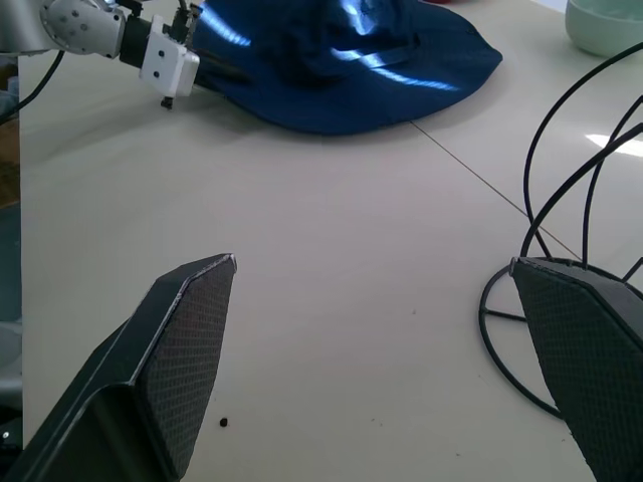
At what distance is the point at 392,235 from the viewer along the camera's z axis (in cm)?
31.3

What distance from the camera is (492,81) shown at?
0.479 metres

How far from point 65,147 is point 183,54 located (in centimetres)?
15.4

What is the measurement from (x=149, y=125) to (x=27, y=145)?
0.122 metres

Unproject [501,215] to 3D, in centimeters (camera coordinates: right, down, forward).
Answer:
(15.2, -2.0, 32.3)

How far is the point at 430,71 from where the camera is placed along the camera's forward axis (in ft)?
1.469

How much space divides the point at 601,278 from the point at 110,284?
11.63 inches

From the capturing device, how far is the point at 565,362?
7.9cm

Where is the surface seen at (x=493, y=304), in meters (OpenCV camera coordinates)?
(0.120, 0.044, 0.267)

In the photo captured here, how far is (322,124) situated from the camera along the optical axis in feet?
1.321

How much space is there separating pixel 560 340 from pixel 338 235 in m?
0.237

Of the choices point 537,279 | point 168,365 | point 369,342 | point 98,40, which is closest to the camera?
point 168,365

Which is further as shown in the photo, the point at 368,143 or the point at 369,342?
the point at 368,143

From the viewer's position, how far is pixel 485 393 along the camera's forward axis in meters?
0.229

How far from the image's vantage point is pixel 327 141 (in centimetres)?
40.2

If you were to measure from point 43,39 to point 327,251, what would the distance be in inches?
12.42

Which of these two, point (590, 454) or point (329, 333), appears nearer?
point (590, 454)

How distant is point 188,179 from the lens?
362 millimetres

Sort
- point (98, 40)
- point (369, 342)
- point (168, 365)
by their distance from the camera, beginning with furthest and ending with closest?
point (98, 40)
point (369, 342)
point (168, 365)

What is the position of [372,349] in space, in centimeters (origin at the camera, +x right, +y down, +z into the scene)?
(3.5, 6.8, 24.7)

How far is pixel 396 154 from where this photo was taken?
386mm

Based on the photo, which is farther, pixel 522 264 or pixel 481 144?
pixel 481 144

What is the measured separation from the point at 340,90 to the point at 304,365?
1.008ft
